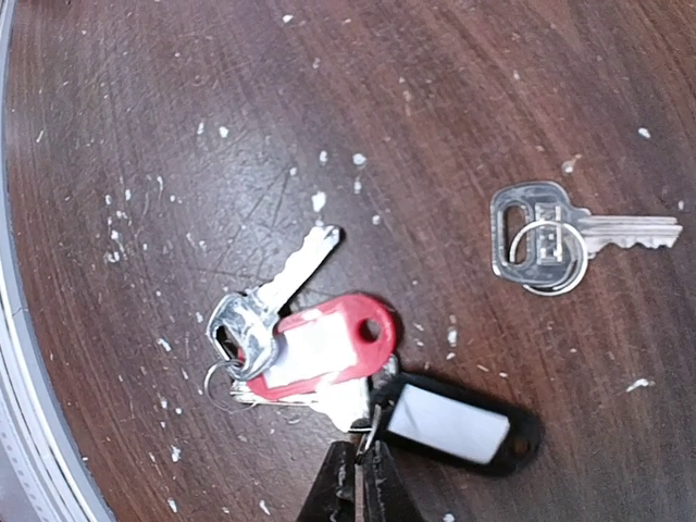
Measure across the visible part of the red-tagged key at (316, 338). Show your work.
Actual size ~ 2.1 cm
Edges: (309, 309), (329, 384)
Size in pixels = sqrt((329 - 309)**2 + (384 - 309)**2) = 78 px
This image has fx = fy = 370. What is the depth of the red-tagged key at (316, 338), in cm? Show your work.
Depth = focal length * actual size / size in pixels = 370 * 2.1 / 78 = 10.0 cm
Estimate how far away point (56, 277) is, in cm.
13.8
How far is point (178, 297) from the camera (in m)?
0.11
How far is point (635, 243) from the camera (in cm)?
7.5
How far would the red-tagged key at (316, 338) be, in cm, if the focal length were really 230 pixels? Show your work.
Depth = focal length * actual size / size in pixels = 230 * 2.1 / 78 = 6.2 cm
